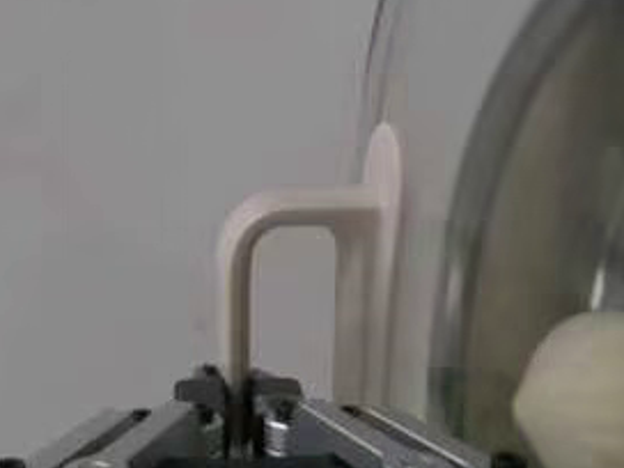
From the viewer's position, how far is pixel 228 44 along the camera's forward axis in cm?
49.0

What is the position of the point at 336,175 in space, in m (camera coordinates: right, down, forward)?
(0.014, -0.039, 0.514)

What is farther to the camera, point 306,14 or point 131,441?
point 306,14

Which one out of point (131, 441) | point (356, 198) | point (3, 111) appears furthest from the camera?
point (3, 111)

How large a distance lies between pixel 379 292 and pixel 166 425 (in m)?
0.089

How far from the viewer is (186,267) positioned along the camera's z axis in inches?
19.91

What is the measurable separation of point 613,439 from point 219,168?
0.294 m

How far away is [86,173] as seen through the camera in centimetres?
48.6

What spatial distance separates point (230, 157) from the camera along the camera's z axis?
500 millimetres

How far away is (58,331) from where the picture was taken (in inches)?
19.57

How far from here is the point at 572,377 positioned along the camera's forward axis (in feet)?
1.004

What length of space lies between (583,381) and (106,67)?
337 mm

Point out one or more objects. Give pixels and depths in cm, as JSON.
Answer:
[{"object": "steamed baozi", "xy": [611, 411], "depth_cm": 29.1}]

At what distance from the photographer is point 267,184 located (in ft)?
1.664

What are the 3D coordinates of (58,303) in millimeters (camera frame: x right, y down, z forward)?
(-172, 48, 495)

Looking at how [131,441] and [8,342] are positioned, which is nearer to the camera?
[131,441]

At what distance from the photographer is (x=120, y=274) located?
0.499m

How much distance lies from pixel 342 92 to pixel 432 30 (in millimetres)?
72
